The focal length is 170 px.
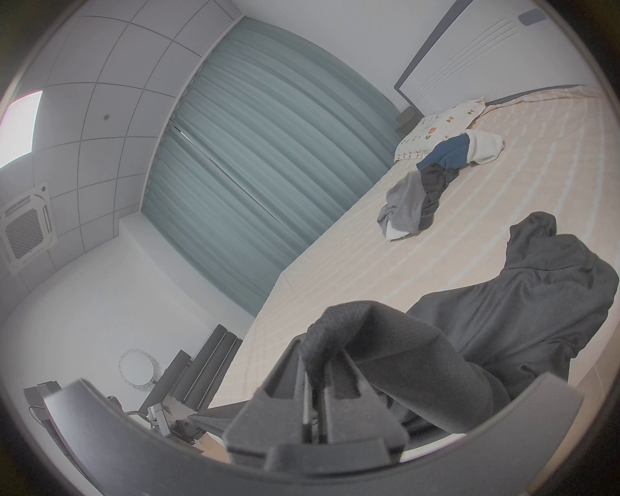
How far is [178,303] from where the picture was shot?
2.097 m

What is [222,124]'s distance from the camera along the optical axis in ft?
4.805

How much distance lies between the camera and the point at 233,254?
213.1cm

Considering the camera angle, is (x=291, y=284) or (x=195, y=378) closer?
(x=291, y=284)

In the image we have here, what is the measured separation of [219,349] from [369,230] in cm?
241.9

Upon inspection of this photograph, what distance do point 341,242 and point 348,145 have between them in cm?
109.6

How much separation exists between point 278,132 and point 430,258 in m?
1.735

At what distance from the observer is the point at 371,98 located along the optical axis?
1204 mm

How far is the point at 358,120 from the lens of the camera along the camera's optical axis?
4.323 ft

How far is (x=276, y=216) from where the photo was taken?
183.0cm

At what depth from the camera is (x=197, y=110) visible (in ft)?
4.598

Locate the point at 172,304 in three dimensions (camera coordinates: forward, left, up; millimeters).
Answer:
(2025, 2082, -852)

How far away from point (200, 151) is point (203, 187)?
453mm

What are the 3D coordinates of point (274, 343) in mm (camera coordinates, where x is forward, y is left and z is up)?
(644, 149, -402)

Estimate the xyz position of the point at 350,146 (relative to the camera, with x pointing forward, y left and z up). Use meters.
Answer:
(1.430, -0.391, 0.976)

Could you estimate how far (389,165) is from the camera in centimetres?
145.4

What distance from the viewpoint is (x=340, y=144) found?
56.57 inches

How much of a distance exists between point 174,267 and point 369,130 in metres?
3.106

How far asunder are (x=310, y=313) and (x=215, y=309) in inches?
89.59

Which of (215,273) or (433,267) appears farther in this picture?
(215,273)

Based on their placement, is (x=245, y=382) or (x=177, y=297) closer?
(x=245, y=382)

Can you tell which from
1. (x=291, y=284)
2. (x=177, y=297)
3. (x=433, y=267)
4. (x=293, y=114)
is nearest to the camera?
(x=433, y=267)

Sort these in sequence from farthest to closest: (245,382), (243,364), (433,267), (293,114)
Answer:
(293,114)
(243,364)
(245,382)
(433,267)
